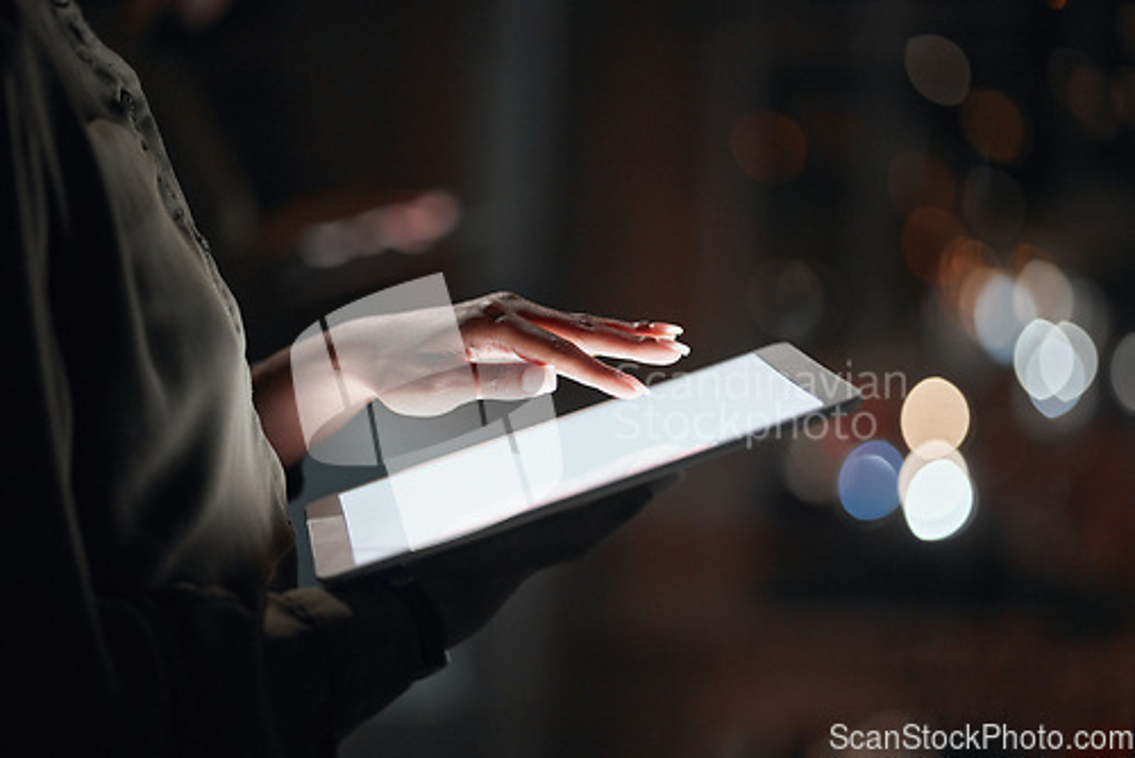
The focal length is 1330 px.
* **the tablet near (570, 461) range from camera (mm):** 556
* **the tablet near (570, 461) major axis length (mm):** 230
